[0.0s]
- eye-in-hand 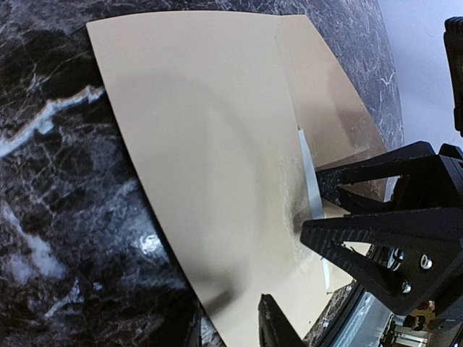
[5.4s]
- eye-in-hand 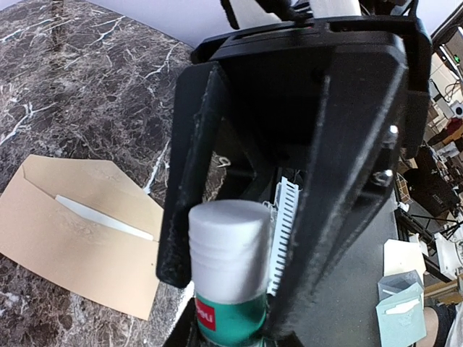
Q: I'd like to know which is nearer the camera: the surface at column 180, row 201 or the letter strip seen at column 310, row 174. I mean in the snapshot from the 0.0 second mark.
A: the surface at column 180, row 201
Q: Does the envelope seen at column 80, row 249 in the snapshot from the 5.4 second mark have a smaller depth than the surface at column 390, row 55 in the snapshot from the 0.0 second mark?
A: yes
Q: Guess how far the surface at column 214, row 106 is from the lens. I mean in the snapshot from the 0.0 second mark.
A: 0.094 m
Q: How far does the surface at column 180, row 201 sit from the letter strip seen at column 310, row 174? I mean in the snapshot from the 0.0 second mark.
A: 0.083 m
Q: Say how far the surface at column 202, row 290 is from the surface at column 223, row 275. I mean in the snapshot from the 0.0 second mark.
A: 0.011 m
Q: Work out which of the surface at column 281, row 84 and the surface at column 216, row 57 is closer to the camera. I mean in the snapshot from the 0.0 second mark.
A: the surface at column 216, row 57
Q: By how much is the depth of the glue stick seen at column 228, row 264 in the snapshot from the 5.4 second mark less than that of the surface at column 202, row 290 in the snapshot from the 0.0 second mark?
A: 0.034 m
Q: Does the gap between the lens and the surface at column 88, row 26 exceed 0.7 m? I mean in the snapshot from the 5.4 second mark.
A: no
